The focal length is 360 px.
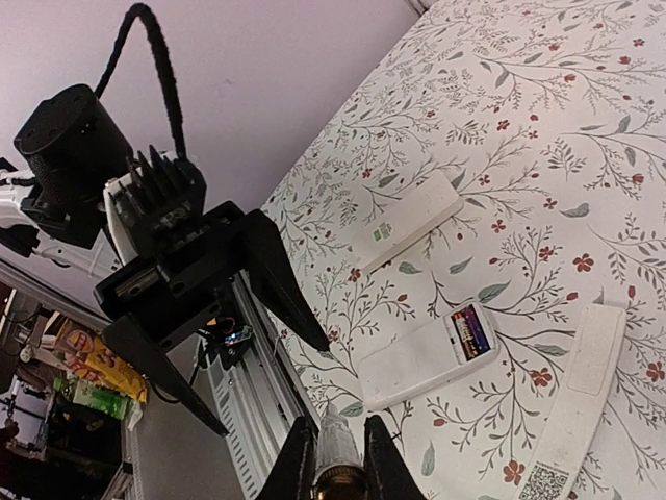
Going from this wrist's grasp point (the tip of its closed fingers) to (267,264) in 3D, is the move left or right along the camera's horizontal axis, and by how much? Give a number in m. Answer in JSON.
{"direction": "left", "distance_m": 0.038}

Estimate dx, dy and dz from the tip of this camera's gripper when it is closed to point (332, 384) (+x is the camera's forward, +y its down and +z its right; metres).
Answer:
(0.268, 0.094, -0.003)

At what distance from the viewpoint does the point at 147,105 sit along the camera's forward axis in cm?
56.2

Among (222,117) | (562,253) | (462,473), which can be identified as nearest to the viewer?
(462,473)

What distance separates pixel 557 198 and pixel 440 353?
17.4cm

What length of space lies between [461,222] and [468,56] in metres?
0.303

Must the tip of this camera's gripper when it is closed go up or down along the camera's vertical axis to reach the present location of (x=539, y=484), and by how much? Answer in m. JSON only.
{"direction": "down", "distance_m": 0.099}

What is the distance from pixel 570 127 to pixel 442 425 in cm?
31.0

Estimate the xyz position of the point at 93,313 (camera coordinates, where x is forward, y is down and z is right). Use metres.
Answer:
(0.664, 0.146, -0.544)

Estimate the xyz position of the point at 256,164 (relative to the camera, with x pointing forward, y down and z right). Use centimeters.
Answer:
(70.8, -17.3, -16.1)

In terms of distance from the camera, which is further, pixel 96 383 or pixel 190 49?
pixel 96 383

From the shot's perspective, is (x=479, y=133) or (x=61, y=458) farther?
(x=61, y=458)

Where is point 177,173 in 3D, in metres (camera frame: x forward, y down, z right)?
(0.135, -0.031, -0.065)

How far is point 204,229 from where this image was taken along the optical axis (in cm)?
19.3

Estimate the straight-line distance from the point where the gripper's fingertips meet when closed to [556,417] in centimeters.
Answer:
18.0

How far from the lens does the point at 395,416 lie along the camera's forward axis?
0.292 metres

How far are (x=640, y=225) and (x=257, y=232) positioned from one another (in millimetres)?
287

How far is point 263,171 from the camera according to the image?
72.0 centimetres

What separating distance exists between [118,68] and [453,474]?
75.5 centimetres

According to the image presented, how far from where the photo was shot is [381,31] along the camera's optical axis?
69.9 centimetres

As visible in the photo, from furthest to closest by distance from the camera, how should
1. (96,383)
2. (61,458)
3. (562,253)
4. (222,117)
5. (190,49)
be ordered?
(61,458), (96,383), (222,117), (190,49), (562,253)

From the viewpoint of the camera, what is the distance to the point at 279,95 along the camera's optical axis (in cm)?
66.8

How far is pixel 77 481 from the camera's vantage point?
6.680 feet

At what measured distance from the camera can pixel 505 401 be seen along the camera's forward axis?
0.761 feet

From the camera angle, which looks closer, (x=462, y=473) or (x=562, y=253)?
(x=462, y=473)

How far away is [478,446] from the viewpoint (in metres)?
0.228

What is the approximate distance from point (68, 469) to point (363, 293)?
3416 millimetres
